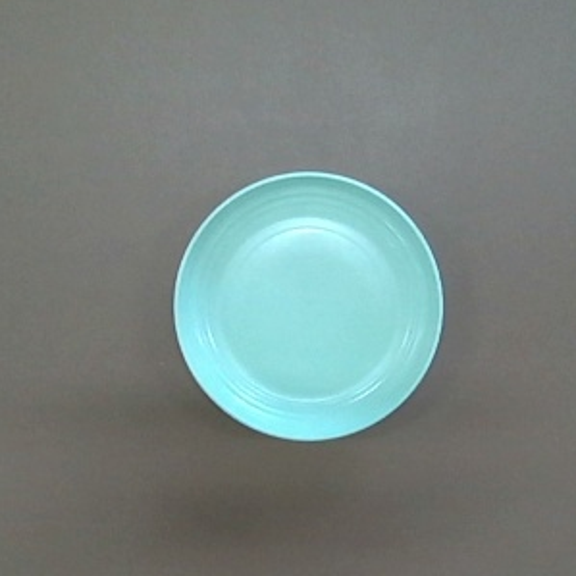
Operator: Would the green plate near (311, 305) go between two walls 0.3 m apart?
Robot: Yes
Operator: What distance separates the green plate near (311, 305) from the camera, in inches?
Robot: ~22.4 in
